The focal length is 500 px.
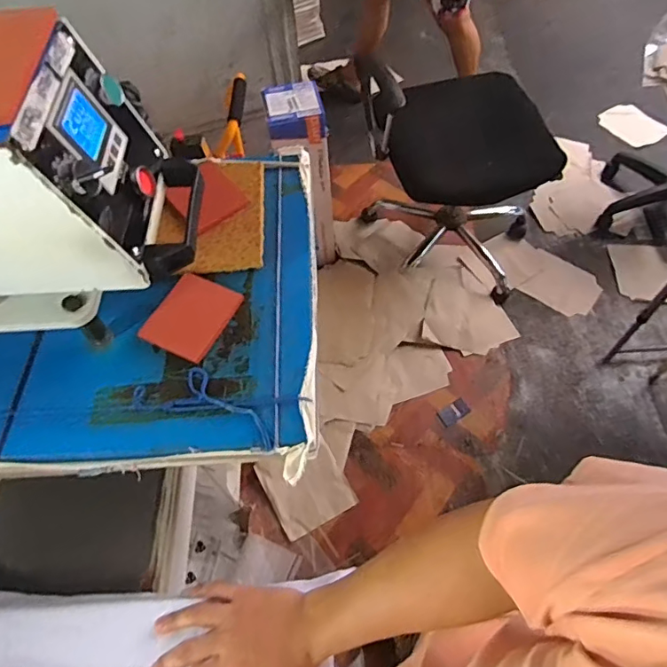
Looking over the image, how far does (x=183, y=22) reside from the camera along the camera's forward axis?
1.416 m

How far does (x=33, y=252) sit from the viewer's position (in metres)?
0.416

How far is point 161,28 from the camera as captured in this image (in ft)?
4.630

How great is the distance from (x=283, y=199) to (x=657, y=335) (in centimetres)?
163.7

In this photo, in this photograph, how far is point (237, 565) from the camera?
3.599ft

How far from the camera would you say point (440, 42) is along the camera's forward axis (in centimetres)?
250.3

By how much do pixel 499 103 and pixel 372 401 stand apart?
3.160 feet

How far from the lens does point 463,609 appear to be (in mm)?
401

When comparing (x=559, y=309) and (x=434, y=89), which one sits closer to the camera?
(x=434, y=89)

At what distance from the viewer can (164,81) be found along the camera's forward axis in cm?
151.5

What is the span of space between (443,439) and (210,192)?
3.826ft

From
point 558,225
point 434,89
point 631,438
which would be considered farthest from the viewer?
point 558,225

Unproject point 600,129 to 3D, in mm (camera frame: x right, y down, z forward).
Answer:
(1332, -1021, 2455)

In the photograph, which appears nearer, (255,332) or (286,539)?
(255,332)

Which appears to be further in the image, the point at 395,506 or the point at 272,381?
the point at 395,506

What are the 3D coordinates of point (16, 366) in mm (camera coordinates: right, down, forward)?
(-332, 34, 533)

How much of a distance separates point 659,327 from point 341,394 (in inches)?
45.06

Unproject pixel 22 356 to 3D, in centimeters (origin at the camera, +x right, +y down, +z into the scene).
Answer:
(-32.8, 2.4, 53.7)

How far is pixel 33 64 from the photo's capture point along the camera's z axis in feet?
1.197

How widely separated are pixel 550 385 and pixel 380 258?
72.7cm

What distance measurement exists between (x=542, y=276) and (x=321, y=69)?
152.6cm

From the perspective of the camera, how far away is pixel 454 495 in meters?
1.464

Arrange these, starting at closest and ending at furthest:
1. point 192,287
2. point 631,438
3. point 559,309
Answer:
1. point 192,287
2. point 631,438
3. point 559,309
